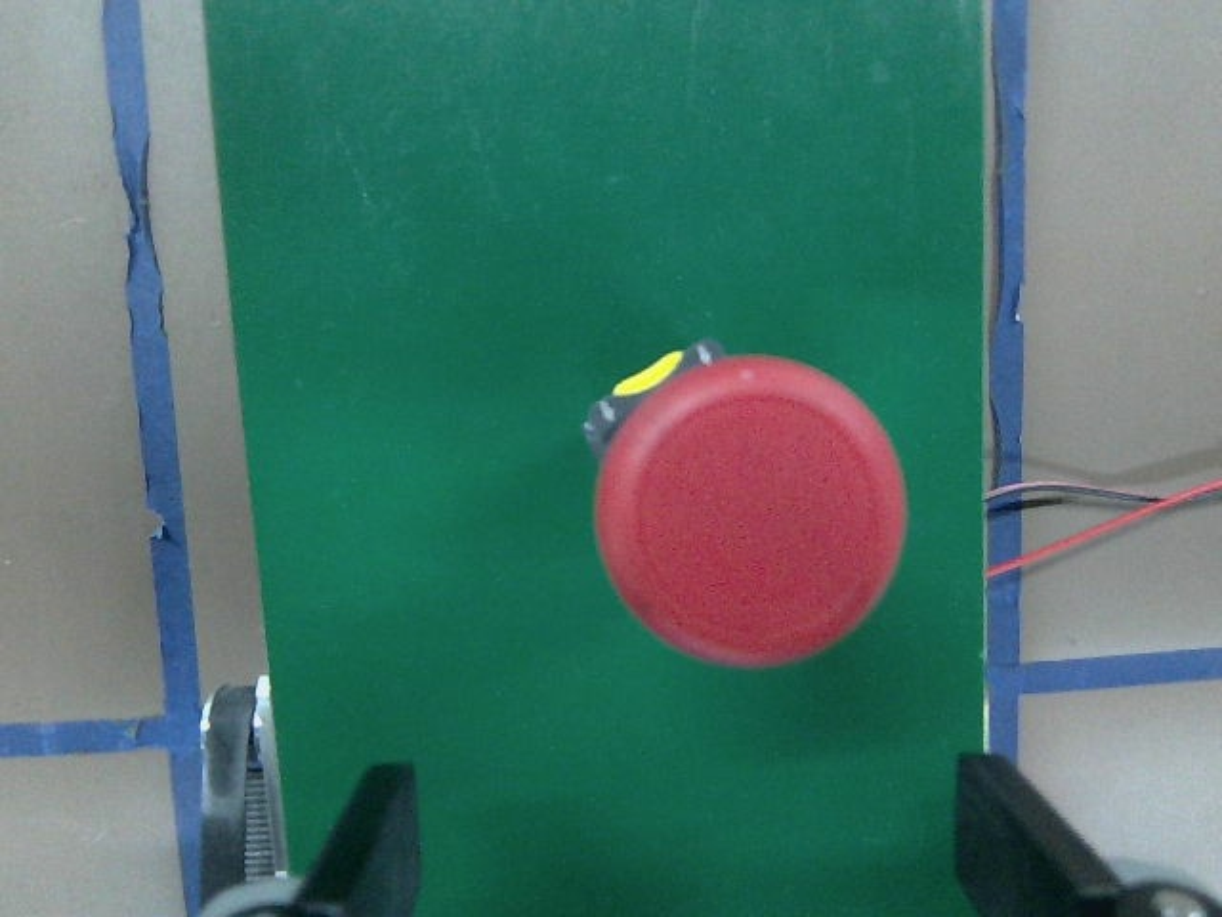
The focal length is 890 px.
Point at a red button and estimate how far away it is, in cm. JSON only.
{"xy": [753, 511], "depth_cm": 14.0}
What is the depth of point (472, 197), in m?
0.17
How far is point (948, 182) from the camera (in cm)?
18.0
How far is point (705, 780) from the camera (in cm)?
18.9
